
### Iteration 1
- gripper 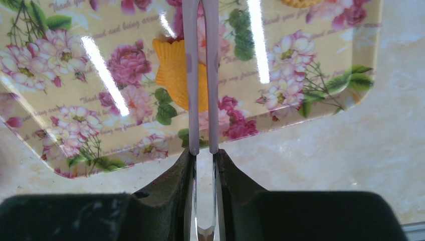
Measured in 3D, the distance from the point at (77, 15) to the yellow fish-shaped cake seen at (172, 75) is 77 millimeters.
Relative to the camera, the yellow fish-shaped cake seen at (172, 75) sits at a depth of 155 millimeters.
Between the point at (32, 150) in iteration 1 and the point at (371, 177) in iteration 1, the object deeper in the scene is the point at (371, 177) in iteration 1.

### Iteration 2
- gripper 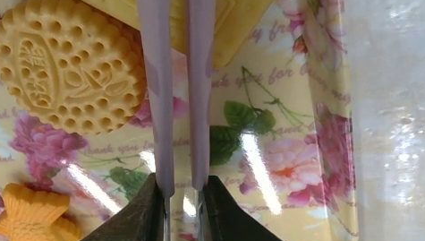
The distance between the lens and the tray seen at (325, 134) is 136 millimeters.
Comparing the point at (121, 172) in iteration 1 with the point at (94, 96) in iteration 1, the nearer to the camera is the point at (94, 96) in iteration 1.

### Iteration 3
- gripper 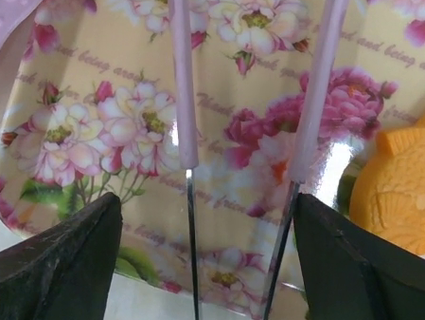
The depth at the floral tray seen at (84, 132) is 163 millimeters.
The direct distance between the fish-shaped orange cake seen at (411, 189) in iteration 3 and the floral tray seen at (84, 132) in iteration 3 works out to 124 millimeters.
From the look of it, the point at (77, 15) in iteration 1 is 148 millimeters from the camera.
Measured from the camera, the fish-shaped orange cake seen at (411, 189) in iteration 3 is 143 millimeters away.
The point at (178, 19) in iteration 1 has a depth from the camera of 150 millimeters.
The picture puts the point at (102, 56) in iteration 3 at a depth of 160 millimeters.
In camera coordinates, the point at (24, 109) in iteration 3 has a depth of 153 millimeters.
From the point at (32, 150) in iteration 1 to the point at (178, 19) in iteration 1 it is 177 millimeters.
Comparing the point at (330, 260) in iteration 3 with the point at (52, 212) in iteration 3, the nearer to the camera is the point at (330, 260) in iteration 3.
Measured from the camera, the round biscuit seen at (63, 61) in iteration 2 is 117 millimeters away.
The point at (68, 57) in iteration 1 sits 163 millimeters from the camera.
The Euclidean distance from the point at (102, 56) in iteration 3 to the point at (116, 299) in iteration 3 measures 99 millimeters.
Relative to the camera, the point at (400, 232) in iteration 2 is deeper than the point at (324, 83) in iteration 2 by 51 millimeters.
